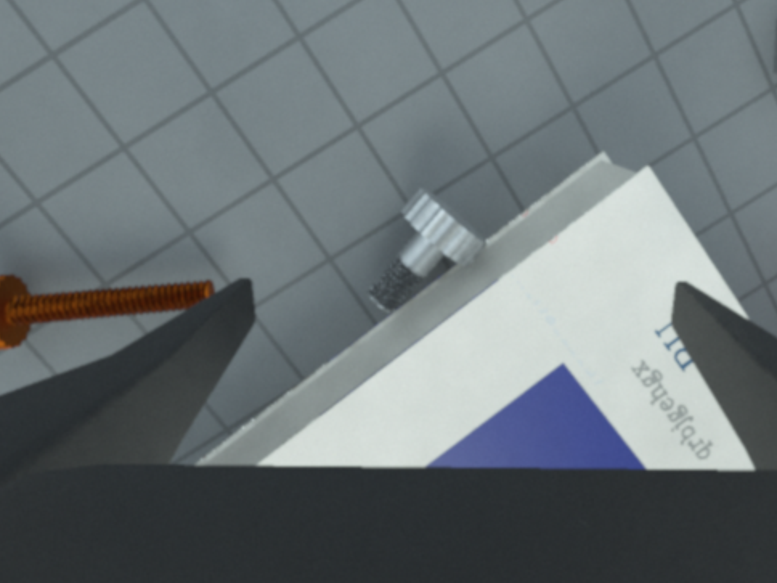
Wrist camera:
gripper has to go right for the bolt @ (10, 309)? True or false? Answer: False
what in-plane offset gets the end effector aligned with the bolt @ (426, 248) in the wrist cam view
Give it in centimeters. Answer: left 1.0, up 0.6
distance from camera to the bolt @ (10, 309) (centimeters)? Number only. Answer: 16.4
